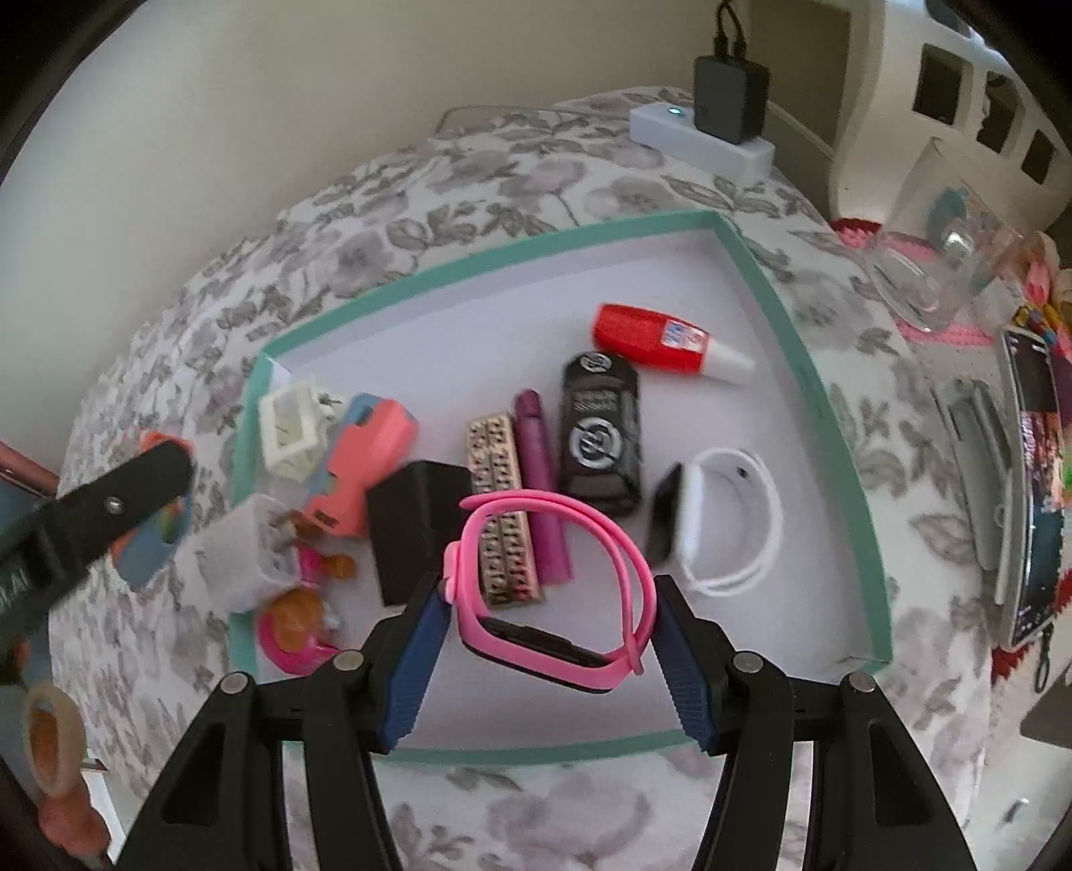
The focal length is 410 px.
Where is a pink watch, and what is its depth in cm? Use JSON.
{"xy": [534, 651], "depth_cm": 10.1}
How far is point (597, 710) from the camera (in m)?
0.146
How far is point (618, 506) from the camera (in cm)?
15.4
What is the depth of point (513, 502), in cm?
11.5
